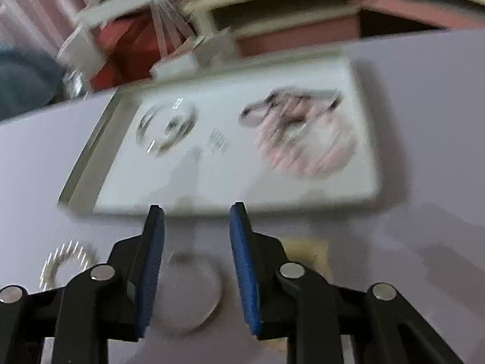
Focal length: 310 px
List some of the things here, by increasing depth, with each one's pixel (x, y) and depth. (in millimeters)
- silver bracelet: [169, 320], 197 mm
- silver bracelet: [83, 253], 265 mm
- white tray: [219, 165], 285 mm
- silver bracelet: [183, 115], 355 mm

